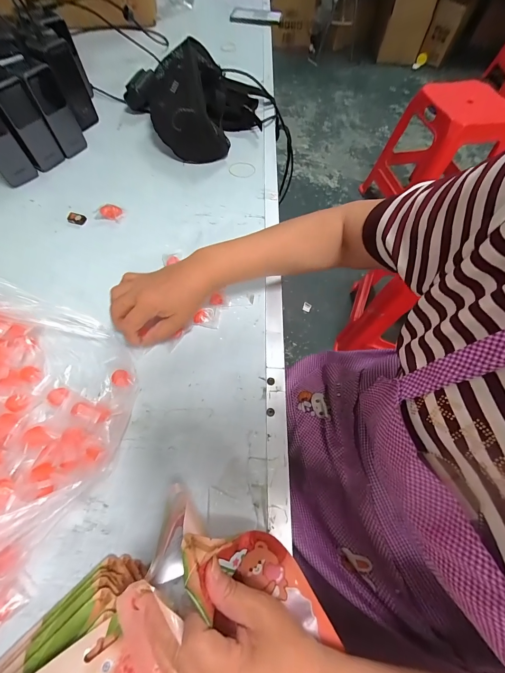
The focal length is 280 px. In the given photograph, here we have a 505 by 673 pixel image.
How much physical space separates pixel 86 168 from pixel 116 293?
35.7 cm

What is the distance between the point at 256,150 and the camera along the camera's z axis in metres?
0.597

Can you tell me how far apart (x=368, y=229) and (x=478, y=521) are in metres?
0.281

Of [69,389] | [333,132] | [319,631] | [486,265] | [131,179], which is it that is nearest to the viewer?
[486,265]

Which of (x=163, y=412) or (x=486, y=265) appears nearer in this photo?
(x=486, y=265)

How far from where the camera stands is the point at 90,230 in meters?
0.474

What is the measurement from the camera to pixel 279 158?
6.278ft

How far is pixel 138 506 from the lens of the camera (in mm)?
296

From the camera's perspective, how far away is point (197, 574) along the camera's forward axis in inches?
8.83

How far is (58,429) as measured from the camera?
0.311m

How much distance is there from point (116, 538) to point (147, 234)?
1.409 feet

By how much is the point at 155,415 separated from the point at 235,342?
0.137 meters

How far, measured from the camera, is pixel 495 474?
183 mm

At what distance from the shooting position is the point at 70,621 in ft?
0.757

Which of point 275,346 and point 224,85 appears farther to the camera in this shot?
point 224,85

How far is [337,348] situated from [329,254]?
79.1 centimetres

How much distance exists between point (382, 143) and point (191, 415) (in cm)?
247.6

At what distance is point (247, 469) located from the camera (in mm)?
317

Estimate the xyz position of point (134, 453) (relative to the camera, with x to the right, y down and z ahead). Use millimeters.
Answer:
(-136, 134, 320)

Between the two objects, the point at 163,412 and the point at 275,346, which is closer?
the point at 163,412

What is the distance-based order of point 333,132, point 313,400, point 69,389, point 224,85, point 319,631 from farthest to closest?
point 333,132 > point 224,85 > point 313,400 > point 69,389 > point 319,631

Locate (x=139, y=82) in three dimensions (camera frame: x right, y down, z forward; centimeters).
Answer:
(-23.8, -53.7, 58.9)

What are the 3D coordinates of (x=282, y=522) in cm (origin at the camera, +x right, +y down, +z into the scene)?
(3.2, 19.6, 29.3)
